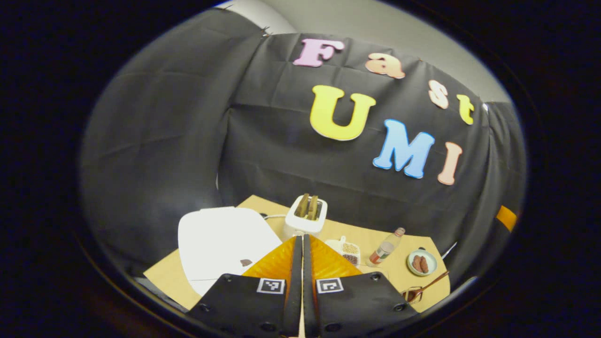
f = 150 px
* **the spot at pixel column 276, row 152 camera depth:** 89.3 centimetres.
* **distance between the spot at pixel column 306, row 119 and the spot at pixel column 271, row 119:** 21.5 centimetres.
* **farther one between the spot at pixel column 331, row 69 and the spot at pixel column 375, row 251:** The spot at pixel column 331, row 69.
* **viewer distance to the spot at pixel column 227, row 153:** 95.3 centimetres.
* **straight-line distance the spot at pixel column 375, row 251 to the spot at pixel column 227, row 153:** 107.6 centimetres.
* **lens-to-spot at pixel column 306, row 119 distance:** 81.2 centimetres.
* **depth reading for the spot at pixel column 204, row 166:** 79.9 centimetres.
* **lens-to-spot at pixel column 271, row 119 distance:** 84.5 centimetres.
